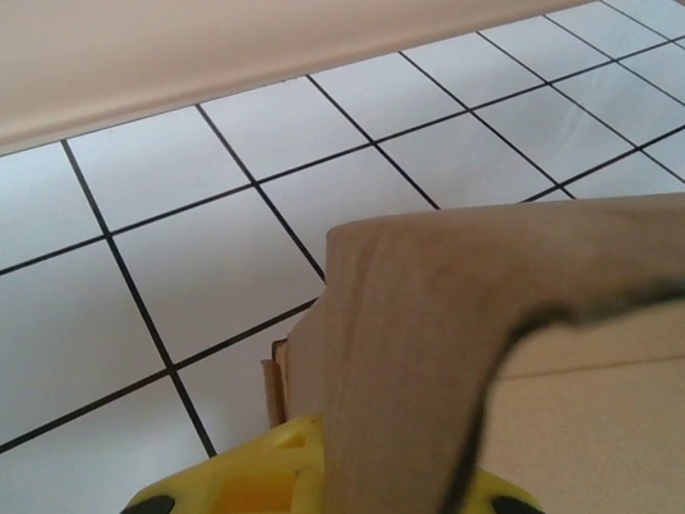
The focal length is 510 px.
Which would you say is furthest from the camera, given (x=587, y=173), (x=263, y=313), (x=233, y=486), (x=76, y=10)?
(x=587, y=173)

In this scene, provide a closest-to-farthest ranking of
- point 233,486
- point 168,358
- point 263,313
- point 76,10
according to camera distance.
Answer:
1. point 233,486
2. point 168,358
3. point 263,313
4. point 76,10

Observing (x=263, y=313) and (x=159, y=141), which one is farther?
(x=159, y=141)

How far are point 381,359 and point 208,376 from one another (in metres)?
0.204

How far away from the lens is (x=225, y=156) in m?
0.353

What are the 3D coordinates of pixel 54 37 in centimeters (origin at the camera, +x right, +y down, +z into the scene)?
(-19.2, -14.6, 32.7)

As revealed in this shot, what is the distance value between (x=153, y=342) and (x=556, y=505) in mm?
204

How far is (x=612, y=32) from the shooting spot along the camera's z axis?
1.811ft

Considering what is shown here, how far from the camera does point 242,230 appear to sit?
12.36 inches

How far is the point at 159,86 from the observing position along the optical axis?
0.387 meters

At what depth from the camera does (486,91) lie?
0.448 meters

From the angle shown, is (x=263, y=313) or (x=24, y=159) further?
(x=24, y=159)

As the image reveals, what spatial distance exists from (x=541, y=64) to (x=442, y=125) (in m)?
0.157

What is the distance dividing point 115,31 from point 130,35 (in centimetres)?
1.1

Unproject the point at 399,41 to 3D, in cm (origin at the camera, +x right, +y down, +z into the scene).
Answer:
(5.4, -20.6, 48.5)

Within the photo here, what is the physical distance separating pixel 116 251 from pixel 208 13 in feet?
0.661

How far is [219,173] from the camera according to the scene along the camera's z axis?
34.3 centimetres

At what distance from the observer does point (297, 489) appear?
2.65 inches

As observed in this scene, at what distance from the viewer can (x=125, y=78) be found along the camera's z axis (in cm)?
37.2

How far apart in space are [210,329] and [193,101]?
0.669 feet

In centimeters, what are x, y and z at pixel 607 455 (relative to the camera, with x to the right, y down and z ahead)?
(11.9, 8.9, 22.9)

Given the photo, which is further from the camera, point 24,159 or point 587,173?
point 587,173

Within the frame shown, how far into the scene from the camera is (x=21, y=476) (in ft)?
0.696
